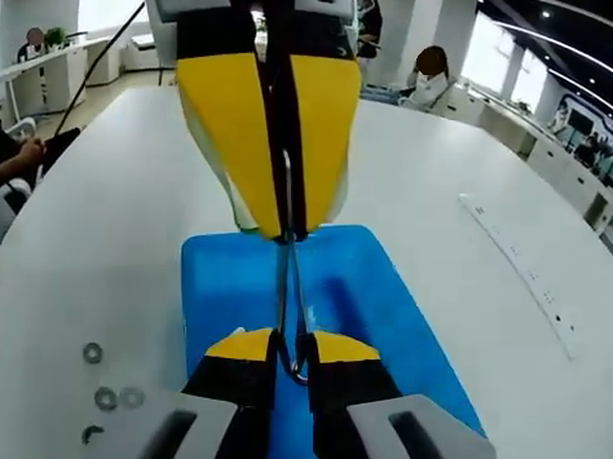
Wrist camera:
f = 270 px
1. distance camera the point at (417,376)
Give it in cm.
12.9 cm, roughly.
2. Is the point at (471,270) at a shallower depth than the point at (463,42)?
yes
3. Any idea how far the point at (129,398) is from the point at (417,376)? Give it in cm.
Best guess: 16.3 cm.
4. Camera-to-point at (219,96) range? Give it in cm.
Maybe 6.0 cm.
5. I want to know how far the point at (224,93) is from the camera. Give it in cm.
6.0 cm, roughly.
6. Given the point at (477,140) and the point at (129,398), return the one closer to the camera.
The point at (129,398) is nearer.
